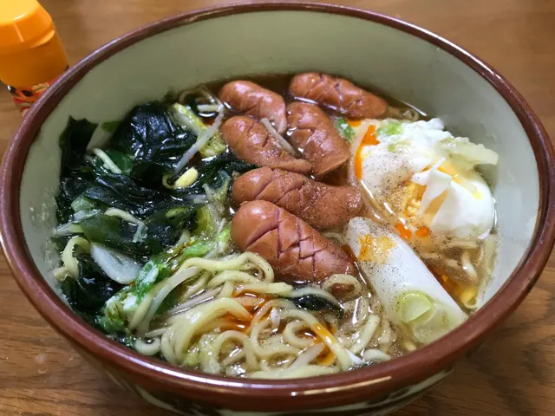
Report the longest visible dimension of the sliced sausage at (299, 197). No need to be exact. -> The estimated length of the sliced sausage at (299, 197) is 5cm.
